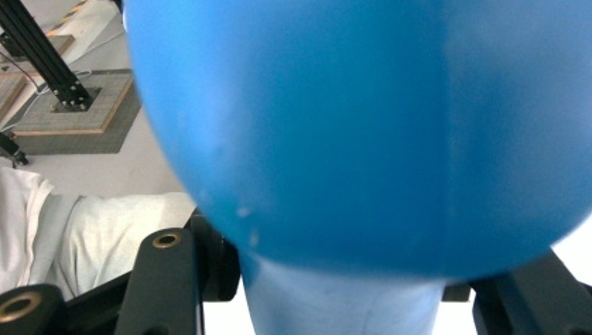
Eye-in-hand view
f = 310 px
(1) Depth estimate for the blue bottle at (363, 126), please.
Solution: 4.4 cm
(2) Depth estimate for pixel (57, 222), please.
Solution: 39.2 cm
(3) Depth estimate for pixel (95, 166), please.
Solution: 110.6 cm
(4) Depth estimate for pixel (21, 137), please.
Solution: 121.5 cm
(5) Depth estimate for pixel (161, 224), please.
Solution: 42.0 cm
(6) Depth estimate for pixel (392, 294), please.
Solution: 6.4 cm
